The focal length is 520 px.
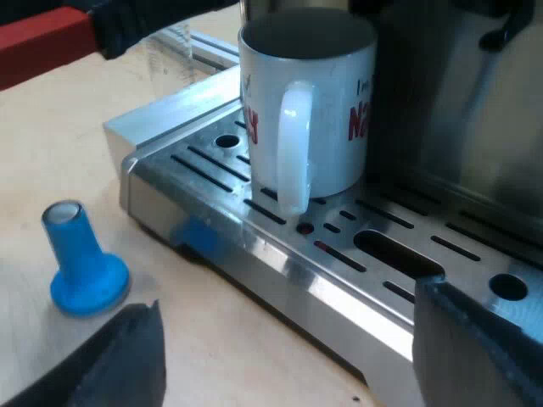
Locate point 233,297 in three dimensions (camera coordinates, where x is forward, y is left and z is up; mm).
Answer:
(349, 31, -57)

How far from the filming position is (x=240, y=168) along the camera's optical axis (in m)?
0.367

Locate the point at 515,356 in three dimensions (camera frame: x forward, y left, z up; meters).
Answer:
(0.079, -0.036, -0.022)

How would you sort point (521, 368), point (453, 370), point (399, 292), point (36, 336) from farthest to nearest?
point (36, 336) → point (399, 292) → point (453, 370) → point (521, 368)

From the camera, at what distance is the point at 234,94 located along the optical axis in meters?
0.466

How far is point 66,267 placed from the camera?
1.080 ft

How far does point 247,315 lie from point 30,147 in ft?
1.006

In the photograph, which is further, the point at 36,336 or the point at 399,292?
the point at 36,336

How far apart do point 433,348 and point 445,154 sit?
0.246m

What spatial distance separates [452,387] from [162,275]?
294 millimetres

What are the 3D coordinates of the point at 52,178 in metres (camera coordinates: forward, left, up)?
(0.465, 0.202, 0.031)

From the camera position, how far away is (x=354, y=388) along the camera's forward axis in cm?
29.4

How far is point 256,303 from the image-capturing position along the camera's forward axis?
0.344 metres

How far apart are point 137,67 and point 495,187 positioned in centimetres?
47.4

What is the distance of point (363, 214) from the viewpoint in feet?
1.059

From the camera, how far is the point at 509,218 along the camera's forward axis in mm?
314

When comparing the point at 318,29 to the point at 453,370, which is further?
the point at 318,29

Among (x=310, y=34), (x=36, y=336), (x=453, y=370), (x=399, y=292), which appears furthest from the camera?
(x=36, y=336)

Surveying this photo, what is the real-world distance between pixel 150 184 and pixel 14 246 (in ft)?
0.407

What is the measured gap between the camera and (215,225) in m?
0.328

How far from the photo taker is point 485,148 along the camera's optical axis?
1.019 feet

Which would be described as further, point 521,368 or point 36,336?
point 36,336

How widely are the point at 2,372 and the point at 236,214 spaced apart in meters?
0.168
